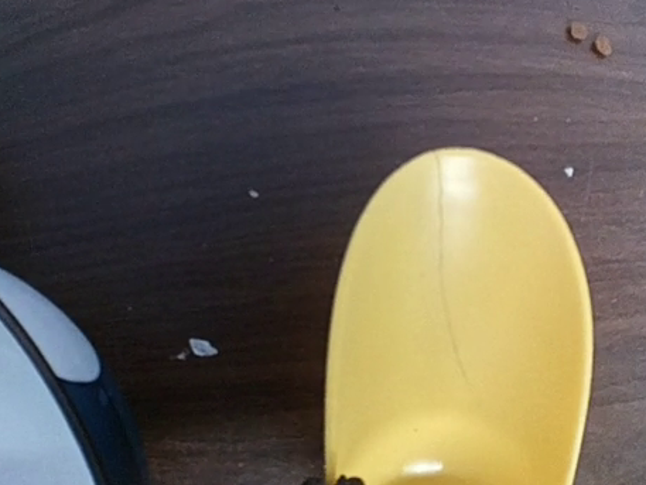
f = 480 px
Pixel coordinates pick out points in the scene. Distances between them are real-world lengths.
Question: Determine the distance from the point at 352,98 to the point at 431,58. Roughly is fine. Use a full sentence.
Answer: From the point at 352,98 to the point at 431,58 it is 3 cm.

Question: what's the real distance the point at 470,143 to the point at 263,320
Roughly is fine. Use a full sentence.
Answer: The point at 470,143 and the point at 263,320 are 9 cm apart.

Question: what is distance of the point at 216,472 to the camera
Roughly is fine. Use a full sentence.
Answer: From the lens, the point at 216,472 is about 13 cm away.

